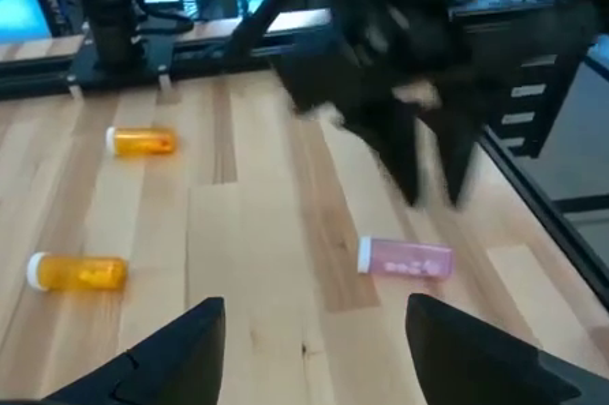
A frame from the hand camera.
> If the pink bottle at [387, 257] and the white cap at [38, 255] are sorted by x with reverse=False, which ends up last, the white cap at [38, 255] or the pink bottle at [387, 257]?
the pink bottle
> Suppose the image is cut in two down the middle and only the left piece is saved. Is the white cap at [38, 255] in the saved piece?
yes
